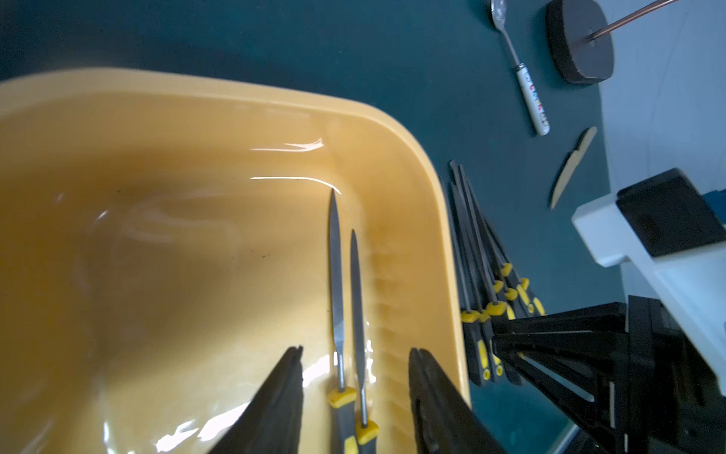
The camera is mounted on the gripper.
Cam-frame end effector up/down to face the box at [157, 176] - Up
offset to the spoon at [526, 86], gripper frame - Right: 196 mm, then up: 85 mm, then forward: 271 mm
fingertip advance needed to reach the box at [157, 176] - 49 mm
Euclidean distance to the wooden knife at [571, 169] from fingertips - 416 mm
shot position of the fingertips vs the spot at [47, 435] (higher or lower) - Higher
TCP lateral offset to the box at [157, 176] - Left: 92 mm
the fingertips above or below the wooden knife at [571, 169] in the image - Below
